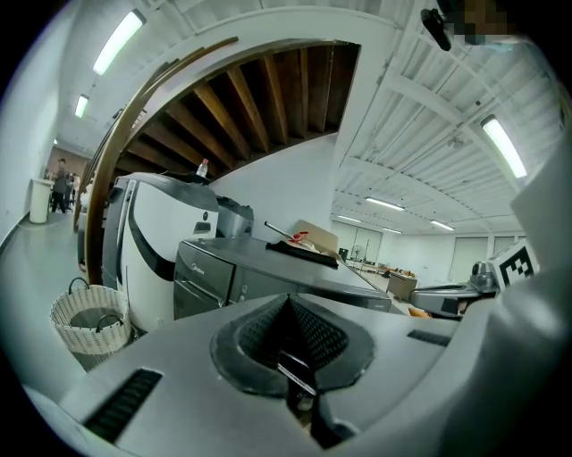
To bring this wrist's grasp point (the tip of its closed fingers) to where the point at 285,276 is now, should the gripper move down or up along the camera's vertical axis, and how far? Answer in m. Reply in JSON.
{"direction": "down", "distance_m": 0.053}

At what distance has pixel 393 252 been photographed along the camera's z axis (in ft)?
15.432

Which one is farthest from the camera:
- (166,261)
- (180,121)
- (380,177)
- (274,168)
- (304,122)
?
(380,177)

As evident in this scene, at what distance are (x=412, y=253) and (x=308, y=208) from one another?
608.9 cm

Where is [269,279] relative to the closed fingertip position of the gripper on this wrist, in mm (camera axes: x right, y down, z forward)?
(-46, 59, 170)

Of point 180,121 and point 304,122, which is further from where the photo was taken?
point 304,122

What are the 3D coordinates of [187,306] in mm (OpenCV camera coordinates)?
(-293, 231, 310)

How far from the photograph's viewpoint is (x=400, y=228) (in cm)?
454.9

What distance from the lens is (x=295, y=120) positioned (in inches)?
53.09

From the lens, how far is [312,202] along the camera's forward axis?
174.7 centimetres

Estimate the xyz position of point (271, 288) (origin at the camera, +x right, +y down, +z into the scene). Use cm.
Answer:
(-3.5, 13.2, 27.7)

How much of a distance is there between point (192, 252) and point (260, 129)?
5.094 feet

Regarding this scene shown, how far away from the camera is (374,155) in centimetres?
202.9

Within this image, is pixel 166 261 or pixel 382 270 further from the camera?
pixel 382 270

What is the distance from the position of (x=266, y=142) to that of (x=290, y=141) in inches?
13.78

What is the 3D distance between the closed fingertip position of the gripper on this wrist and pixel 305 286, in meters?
0.177

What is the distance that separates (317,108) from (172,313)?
7.195ft

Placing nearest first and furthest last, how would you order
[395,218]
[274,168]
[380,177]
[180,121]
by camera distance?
[180,121]
[274,168]
[380,177]
[395,218]

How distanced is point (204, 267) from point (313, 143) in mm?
2008

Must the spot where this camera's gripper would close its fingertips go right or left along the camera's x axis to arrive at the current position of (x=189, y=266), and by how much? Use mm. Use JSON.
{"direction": "left", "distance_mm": 269}

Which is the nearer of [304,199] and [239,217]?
[239,217]

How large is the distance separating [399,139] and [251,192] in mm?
2300

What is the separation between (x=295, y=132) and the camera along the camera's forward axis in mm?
1583

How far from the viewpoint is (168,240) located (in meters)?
0.506

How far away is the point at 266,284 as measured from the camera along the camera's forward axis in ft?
0.915

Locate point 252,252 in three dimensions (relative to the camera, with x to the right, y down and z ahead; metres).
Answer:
(-0.117, 0.082, 0.444)

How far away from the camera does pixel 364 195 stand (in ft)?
12.514
